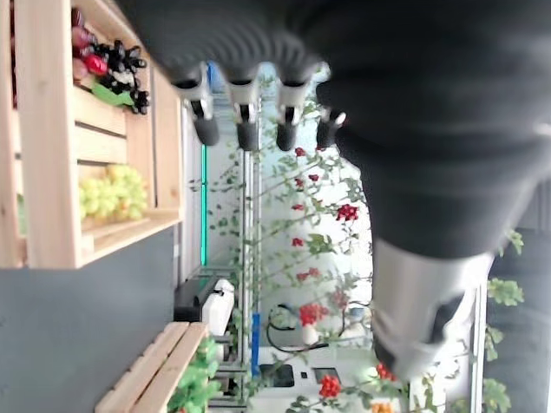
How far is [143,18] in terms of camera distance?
3.04 inches

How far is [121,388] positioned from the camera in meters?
0.548

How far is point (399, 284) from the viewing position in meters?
0.072

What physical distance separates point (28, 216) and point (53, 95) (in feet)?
0.391

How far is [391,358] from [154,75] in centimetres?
58.9

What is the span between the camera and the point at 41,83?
0.860 feet

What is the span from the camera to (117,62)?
431 mm

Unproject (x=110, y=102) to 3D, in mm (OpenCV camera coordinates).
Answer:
(-268, -168, 460)

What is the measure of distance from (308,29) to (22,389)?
0.485m

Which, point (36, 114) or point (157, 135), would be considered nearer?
point (36, 114)

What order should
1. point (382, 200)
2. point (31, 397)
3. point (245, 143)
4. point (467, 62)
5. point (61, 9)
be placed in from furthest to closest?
point (31, 397) → point (61, 9) → point (245, 143) → point (382, 200) → point (467, 62)

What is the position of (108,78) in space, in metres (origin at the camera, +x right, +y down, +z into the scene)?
(-0.254, -0.195, 0.433)

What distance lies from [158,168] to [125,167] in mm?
80

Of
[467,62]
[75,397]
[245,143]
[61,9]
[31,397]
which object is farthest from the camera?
[75,397]

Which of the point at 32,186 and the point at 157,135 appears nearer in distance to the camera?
the point at 32,186

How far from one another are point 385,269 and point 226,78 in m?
0.109

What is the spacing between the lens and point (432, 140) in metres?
0.054

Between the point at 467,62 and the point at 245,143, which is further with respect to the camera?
the point at 245,143

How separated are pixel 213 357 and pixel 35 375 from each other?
603mm

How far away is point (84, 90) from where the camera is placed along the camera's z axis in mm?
419

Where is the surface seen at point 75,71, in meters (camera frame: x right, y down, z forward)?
(-0.221, -0.148, 0.313)

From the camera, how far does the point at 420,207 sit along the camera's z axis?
0.061 meters

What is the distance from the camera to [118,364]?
0.542 meters
